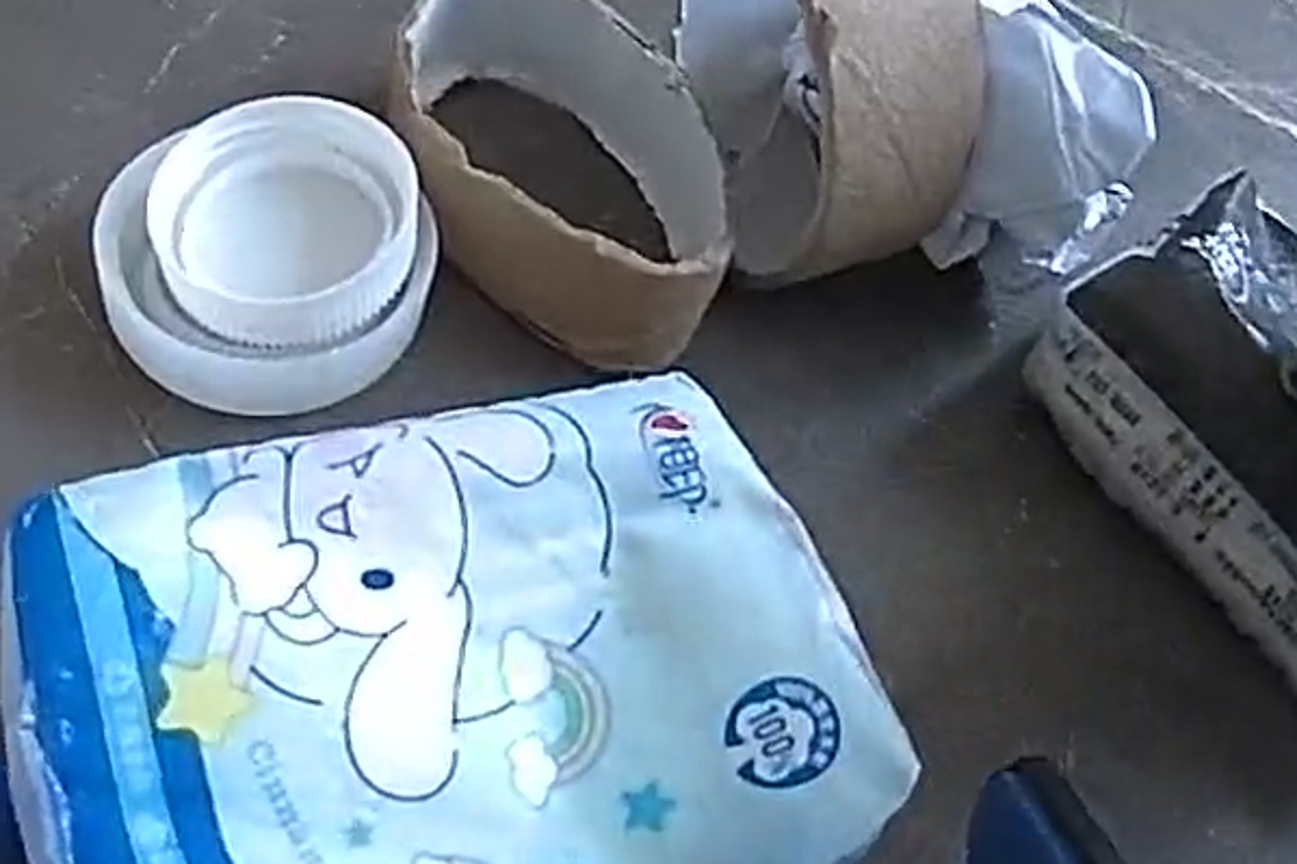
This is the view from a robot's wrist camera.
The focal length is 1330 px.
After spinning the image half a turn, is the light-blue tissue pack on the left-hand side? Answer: no
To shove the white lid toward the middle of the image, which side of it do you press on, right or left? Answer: left
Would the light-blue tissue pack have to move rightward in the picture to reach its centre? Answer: yes
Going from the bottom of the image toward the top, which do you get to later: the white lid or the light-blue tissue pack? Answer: the white lid
